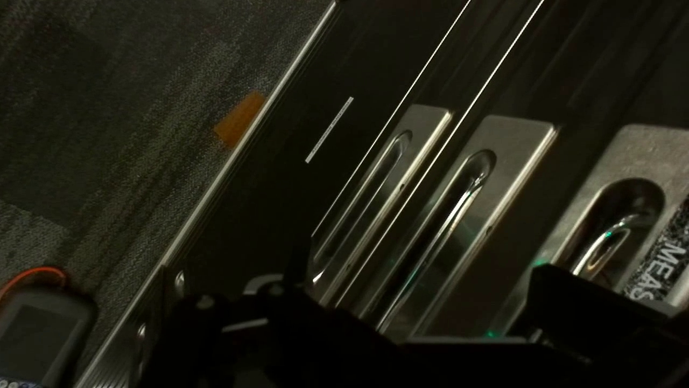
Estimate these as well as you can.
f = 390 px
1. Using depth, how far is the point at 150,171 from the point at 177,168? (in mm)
That's roughly 56 mm.
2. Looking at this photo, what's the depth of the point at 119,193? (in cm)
Roughly 85.5 cm from the viewpoint.
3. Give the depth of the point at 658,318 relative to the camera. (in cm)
Maybe 11.1 cm.
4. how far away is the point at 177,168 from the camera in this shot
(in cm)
Close to 88.7 cm.
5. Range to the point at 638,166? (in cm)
Depth: 15.0 cm.
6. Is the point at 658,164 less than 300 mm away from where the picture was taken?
yes
